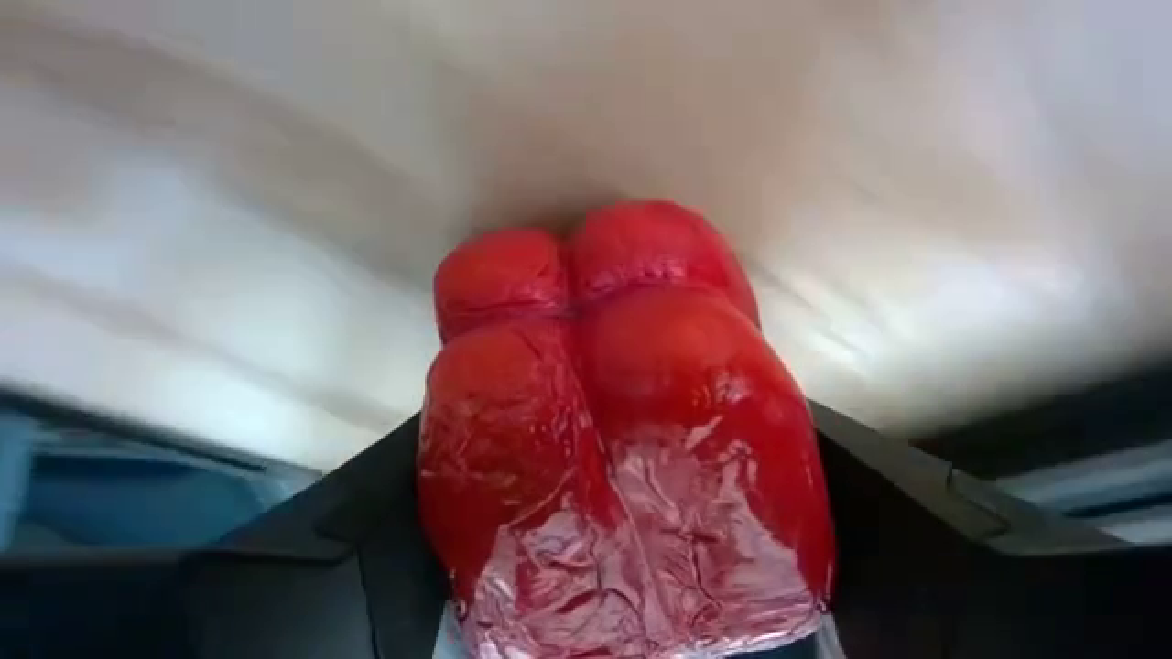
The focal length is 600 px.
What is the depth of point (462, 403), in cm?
7.7
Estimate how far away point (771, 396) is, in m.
0.074
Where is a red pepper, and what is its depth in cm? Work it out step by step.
Position in the image: (625, 511)
Edge pixels: (420, 469), (807, 407)
Apparent span = sqrt((807 - 420)**2 + (469 - 407)**2) = 392 px
Real span ~ 5.0 cm
Depth = focal length * real span / apparent span = 600 * 5.0 / 392 = 7.7 cm
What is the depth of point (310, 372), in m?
0.148
